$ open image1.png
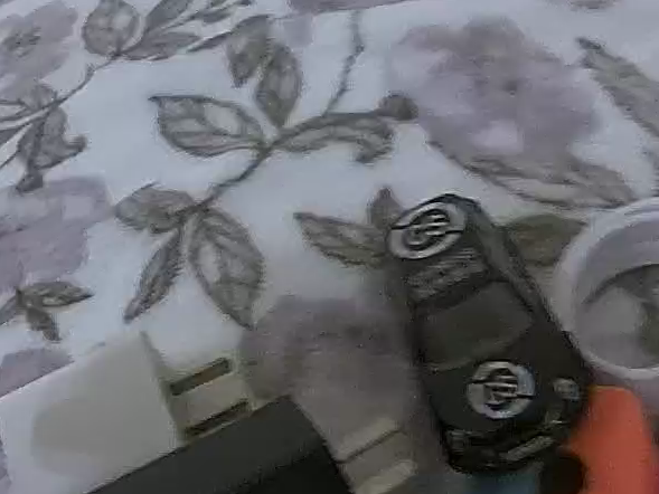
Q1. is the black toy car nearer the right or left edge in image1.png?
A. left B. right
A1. B. right

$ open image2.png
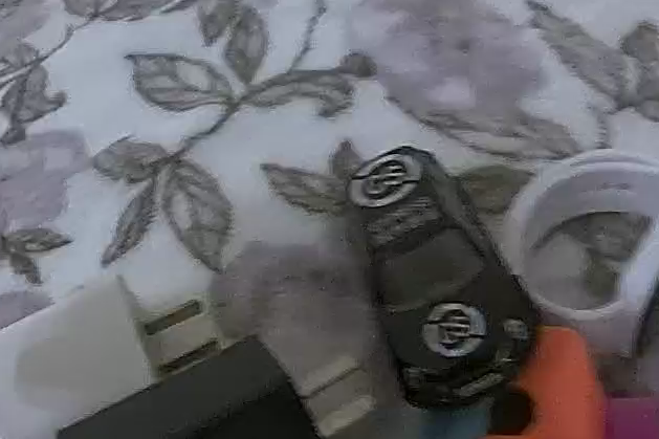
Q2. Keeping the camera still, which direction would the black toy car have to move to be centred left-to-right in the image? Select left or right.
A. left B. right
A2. A. left

